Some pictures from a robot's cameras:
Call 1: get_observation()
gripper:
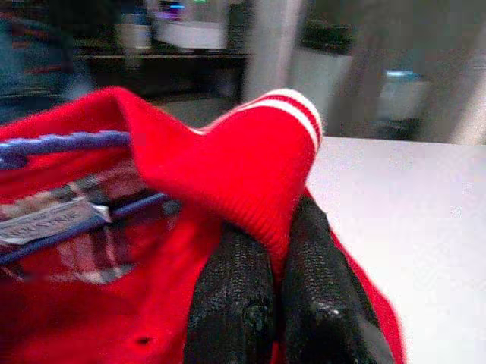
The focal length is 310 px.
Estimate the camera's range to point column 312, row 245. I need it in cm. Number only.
6.7

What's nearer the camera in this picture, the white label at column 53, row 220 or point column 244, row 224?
point column 244, row 224

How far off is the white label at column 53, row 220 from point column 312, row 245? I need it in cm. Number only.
10.7

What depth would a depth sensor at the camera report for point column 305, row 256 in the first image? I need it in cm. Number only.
6.5

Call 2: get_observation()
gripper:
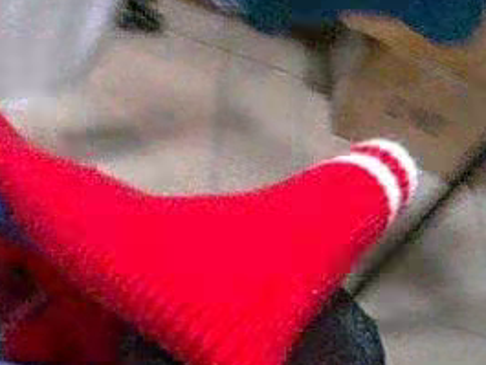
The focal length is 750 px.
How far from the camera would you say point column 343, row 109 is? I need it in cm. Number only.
136.1

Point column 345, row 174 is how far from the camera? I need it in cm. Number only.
9.2

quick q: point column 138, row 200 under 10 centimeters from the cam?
Yep.

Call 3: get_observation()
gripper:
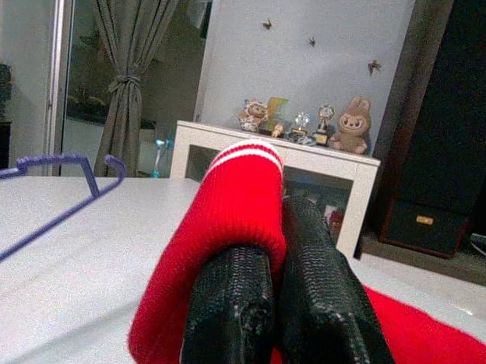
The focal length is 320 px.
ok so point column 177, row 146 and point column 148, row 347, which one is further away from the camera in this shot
point column 177, row 146

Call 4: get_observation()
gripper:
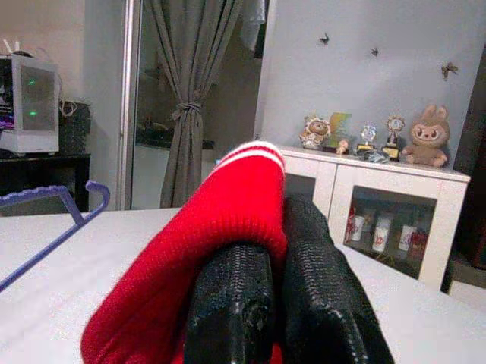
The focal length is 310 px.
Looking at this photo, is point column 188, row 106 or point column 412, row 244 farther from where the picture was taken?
point column 188, row 106

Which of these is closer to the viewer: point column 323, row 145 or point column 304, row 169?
point column 304, row 169

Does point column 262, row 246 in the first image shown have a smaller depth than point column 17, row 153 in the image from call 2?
Yep.

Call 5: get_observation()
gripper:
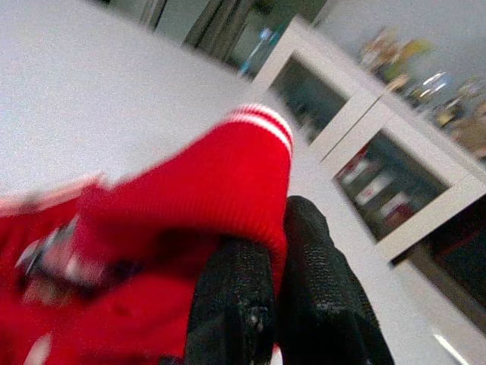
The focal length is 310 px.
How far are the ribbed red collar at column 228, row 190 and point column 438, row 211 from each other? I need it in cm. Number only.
96.3

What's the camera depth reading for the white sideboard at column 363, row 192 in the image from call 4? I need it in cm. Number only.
100.8

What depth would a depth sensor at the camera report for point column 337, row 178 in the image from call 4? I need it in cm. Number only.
102.4

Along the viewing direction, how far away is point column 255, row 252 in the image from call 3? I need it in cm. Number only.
6.3

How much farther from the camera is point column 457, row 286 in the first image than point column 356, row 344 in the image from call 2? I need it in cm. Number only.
19.8

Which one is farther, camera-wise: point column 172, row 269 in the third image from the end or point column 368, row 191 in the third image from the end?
point column 368, row 191 in the third image from the end

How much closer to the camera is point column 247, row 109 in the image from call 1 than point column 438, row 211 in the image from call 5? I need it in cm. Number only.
76.1

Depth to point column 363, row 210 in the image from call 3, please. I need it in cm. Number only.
103.9

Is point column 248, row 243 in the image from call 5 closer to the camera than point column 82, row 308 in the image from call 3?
Yep.

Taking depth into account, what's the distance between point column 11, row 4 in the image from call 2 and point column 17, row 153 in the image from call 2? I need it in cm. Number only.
81.0

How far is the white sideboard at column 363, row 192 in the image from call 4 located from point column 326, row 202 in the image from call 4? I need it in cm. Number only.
12.4

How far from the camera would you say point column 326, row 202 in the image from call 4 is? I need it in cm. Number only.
105.1

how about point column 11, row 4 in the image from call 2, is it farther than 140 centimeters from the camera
Nope.

